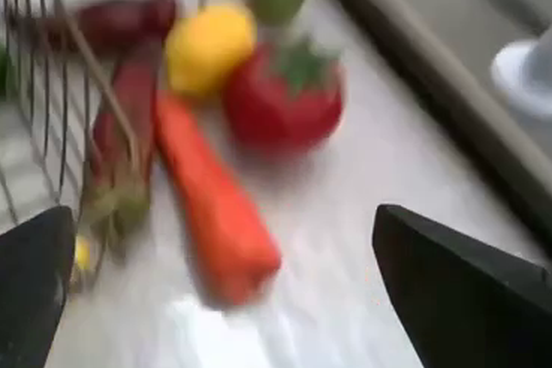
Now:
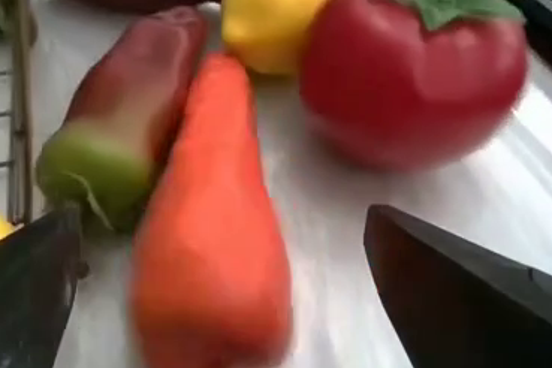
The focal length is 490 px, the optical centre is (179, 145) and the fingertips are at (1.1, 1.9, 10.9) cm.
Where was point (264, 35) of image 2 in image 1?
[197, 84]
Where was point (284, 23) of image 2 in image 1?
[208, 75]
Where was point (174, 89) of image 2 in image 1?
[151, 130]
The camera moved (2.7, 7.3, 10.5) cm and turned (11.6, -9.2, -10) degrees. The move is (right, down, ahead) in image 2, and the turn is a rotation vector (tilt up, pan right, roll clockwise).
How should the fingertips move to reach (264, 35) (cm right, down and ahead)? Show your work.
Same point in image 1: (197, 84)
Lens distortion: small
Without the rotation = (197, 84) rotated by (-11.6, 9.2, 10) degrees = (278, 194)
Disparity in y = 194 - 35 = 159 px
Pixels from centre = 194 - 145 = 49 px
Depth = (focal length · move down - pixels from centre · move ahead) / disparity = (490 · 7.3 - 49 · 10.5) / 159 = (3577 - 514.5) / 159 = 3062.5 / 159 = 19.3 cm
Right of the camera = (x - centre x) · depth / focal length = (264 - 179) · 19.3 / 490 = 3.3 cm
Down from the camera = (y - centre y) · depth / focal length = (35 - 145) · 19.3 / 490 = -4.3 cm
From the fingertips = (right, down, depth) - fingertips = (3.3, -4.3, 19.3) - (1.1, 1.9, 10.9) = (2.2, -6.2, 8.4) cm
Between the fingers? no
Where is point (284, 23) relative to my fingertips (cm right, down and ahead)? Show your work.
Same point in image 1: (208, 75)
Lens distortion: small
Without the rotation = (208, 75) rotated by (-11.6, 9.2, 10) degrees = (291, 187)
Disparity in y = 187 - 23 = 164 px
Pixels from centre = 187 - 145 = 42 px
Depth = (focal length · move down - pixels from centre · move ahead) / disparity = (490 · 7.3 - 42 · 10.5) / 164 = (3577 - 441) / 164 = 3136 / 164 = 19.1 cm
Right of the camera = (x - centre x) · depth / focal length = (284 - 179) · 19.1 / 490 = 4.1 cm
Down from the camera = (y - centre y) · depth / focal length = (23 - 145) · 19.1 / 490 = -4.8 cm
From the fingertips = (right, down, depth) - fingertips = (4.1, -4.8, 19.1) - (1.1, 1.9, 10.9) = (3.0, -6.7, 8.2) cm
Between the fingers? no
